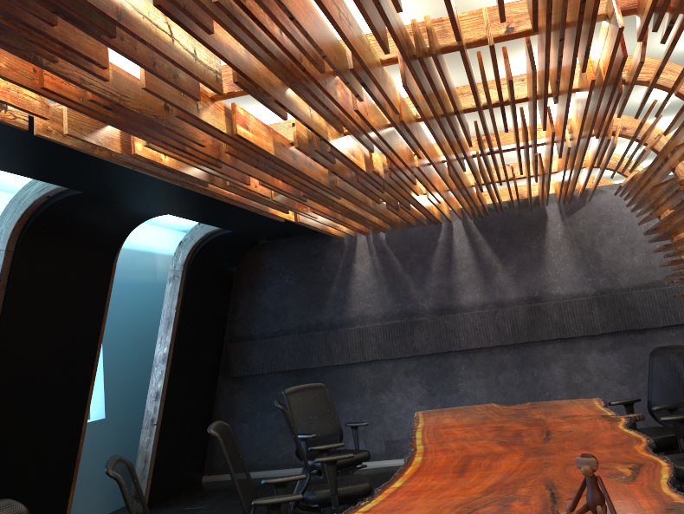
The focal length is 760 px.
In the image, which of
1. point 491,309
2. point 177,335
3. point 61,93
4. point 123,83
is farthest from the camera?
point 491,309

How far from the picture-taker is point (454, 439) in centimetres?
604

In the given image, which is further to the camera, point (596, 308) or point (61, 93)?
point (596, 308)

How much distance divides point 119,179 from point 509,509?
12.3 feet

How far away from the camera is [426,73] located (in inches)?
153

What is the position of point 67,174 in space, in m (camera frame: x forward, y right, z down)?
(5.54, -2.03, -0.60)

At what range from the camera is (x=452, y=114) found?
204 inches

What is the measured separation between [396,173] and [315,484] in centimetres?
253

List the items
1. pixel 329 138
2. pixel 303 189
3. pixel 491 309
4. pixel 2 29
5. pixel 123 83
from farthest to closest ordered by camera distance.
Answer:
pixel 491 309, pixel 303 189, pixel 329 138, pixel 123 83, pixel 2 29

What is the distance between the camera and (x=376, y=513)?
3949 millimetres

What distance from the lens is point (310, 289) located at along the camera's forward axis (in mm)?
10717

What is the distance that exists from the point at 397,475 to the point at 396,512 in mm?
958

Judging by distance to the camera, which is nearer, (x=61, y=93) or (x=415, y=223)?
(x=61, y=93)

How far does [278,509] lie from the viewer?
4675mm

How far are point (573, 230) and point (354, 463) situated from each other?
14.2 feet

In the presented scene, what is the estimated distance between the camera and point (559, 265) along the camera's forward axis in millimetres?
9941

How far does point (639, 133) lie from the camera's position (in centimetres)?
632

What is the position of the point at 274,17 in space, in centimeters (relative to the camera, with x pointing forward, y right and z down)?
(295, -27, -96)

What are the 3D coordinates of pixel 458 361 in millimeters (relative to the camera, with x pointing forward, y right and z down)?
(10186, 1485, 1295)

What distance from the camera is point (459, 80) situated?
619cm

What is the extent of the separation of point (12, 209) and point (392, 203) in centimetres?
382

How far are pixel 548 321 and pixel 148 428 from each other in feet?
16.5

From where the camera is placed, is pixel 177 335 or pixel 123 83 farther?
pixel 177 335
